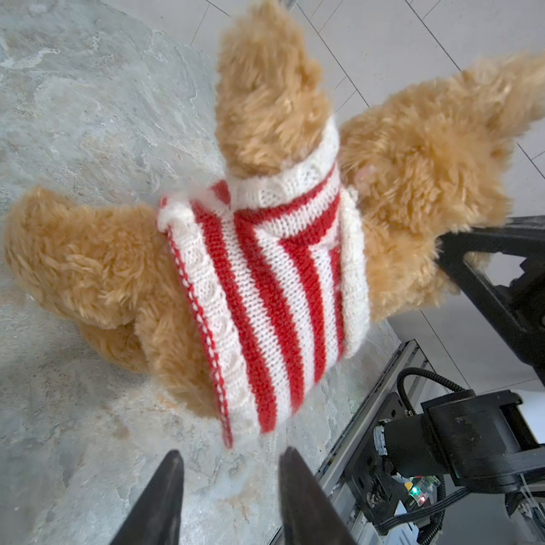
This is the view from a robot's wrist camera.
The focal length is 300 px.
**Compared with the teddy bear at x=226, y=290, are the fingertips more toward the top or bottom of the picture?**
bottom

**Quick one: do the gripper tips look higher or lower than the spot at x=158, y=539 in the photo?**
higher

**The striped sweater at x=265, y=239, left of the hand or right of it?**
right

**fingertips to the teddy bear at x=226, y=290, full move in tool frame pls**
left 0.1 cm; up 3.9 cm; forward 3.6 cm

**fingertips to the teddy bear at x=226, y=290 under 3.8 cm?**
nope

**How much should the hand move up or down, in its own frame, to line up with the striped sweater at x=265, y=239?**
up 5.3 cm

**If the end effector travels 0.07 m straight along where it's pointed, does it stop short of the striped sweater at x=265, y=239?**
nope

